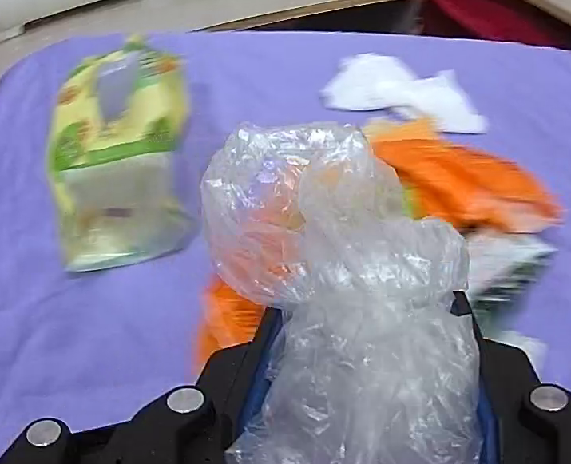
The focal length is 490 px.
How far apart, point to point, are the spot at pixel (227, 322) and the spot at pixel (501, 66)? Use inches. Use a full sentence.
A straight line from the spot at pixel (227, 322) to the spot at pixel (501, 66) would be 16.3 in long.
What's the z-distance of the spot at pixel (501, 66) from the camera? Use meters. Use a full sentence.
Seen from the camera, the spot at pixel (501, 66) lies at a depth of 0.468 m.
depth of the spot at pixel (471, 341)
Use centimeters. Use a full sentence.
The z-distance from the camera to the spot at pixel (471, 341) is 9.4 cm.
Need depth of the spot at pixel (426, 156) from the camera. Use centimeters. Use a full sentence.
The range from the camera to the spot at pixel (426, 156) is 24.7 cm.
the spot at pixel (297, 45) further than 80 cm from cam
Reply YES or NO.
NO
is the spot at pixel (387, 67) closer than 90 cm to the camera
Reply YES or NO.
YES
